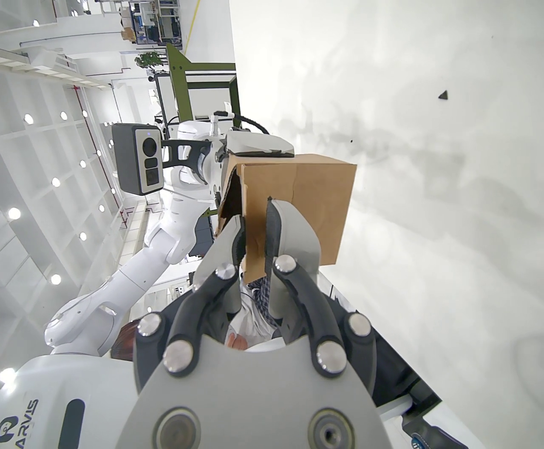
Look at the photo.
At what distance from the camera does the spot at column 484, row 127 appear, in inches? 5.3 inches.
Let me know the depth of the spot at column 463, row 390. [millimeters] 186 millimeters.
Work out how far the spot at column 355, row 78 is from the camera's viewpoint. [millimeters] 228 millimeters.
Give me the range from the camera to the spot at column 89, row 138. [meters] 5.307 meters.
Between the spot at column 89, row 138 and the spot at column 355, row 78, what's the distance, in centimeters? 741.8 centimeters.
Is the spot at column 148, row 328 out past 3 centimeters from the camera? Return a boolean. True
